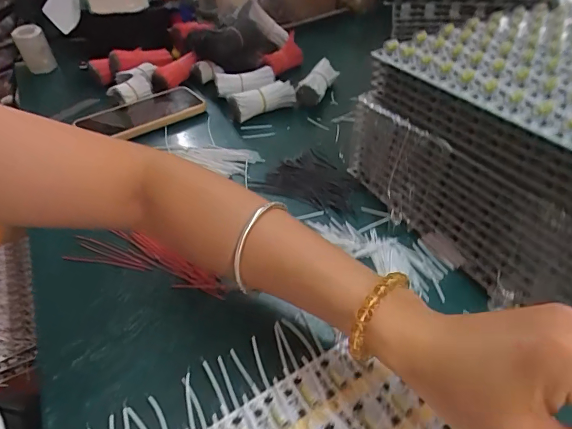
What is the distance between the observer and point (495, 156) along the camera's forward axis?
0.297 metres

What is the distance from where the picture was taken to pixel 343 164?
1.422ft

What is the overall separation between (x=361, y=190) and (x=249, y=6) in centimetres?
43.8

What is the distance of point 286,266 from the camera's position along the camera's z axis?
0.242 meters

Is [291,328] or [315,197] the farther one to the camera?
[315,197]

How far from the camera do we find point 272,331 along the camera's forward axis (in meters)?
0.290

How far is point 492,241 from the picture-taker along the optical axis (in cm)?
31.2

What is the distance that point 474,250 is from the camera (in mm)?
322

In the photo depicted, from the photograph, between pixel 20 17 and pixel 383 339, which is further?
pixel 20 17

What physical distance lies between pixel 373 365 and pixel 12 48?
4.405 feet

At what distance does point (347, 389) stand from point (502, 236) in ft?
0.542

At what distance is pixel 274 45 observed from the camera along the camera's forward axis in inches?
26.69

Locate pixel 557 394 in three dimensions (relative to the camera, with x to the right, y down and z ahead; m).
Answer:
(0.103, 0.068, 0.151)

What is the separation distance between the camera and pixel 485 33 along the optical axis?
1.258ft

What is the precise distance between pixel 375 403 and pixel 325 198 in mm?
202

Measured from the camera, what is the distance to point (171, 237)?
28.2 centimetres

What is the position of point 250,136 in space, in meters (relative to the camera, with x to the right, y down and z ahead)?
(-0.045, -0.100, 0.506)

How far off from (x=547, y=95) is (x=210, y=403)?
319mm

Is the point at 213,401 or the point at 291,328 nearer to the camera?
the point at 213,401

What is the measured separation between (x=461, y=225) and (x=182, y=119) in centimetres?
40.7

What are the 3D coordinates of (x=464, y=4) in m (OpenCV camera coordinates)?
(0.261, -0.307, 0.579)

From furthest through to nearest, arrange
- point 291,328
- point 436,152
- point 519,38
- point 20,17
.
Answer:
1. point 20,17
2. point 519,38
3. point 436,152
4. point 291,328

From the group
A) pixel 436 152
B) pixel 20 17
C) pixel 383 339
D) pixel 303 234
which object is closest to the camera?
pixel 383 339
